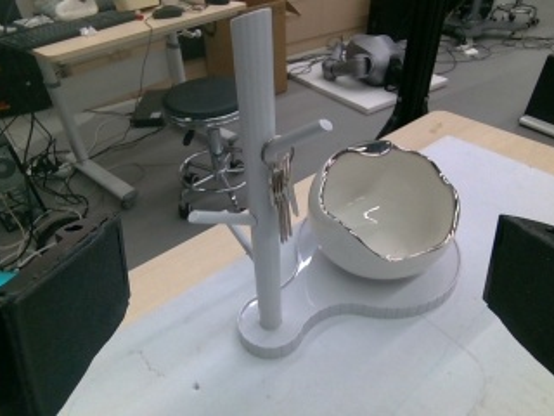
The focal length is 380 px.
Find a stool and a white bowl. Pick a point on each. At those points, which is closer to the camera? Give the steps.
Stool: pixel (199, 99), depth ≈ 122.8 cm
White bowl: pixel (383, 200), depth ≈ 39.0 cm
Comparison: 39.0 < 122.8
Answer: white bowl
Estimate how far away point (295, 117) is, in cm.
212.3
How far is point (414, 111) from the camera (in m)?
1.316
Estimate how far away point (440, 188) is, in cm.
35.2
